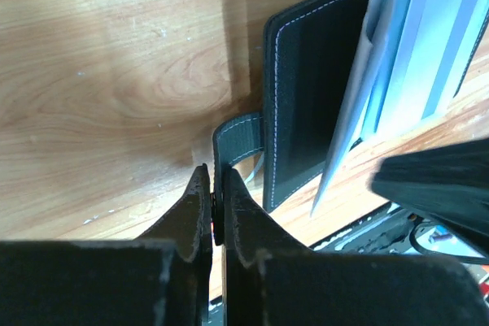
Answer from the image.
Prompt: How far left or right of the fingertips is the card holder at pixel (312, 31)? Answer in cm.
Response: 3.6 cm to the right.

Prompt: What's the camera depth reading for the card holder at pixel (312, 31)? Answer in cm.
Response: 13.3 cm.

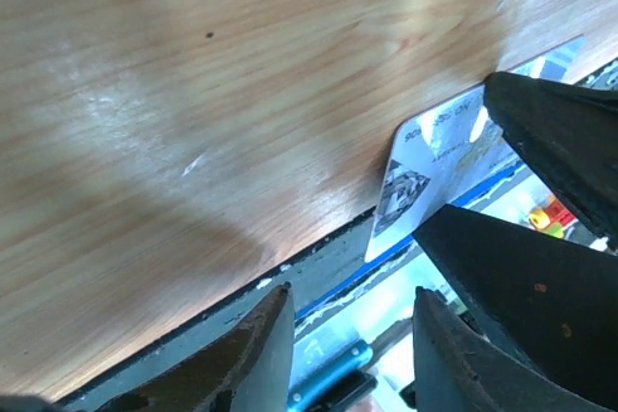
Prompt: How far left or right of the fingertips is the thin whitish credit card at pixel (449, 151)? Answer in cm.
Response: 2.8 cm to the right.

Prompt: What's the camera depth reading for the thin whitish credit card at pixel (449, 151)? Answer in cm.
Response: 16.0 cm.

